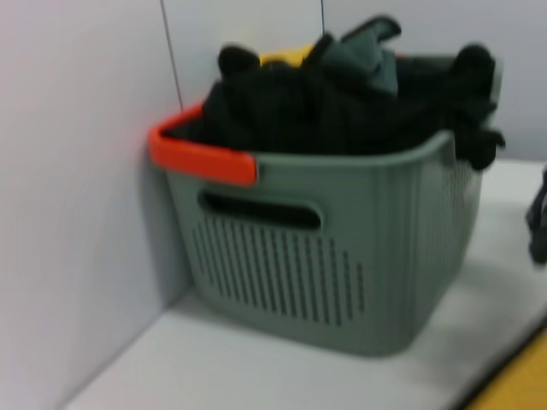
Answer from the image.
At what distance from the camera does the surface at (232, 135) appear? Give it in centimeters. 42.3
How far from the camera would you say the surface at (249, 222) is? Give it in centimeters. 42.3
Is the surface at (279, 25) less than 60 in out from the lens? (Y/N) Y
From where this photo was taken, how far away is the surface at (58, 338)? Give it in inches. 16.2
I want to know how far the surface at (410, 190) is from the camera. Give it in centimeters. 36.7
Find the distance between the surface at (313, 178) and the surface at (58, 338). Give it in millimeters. 235
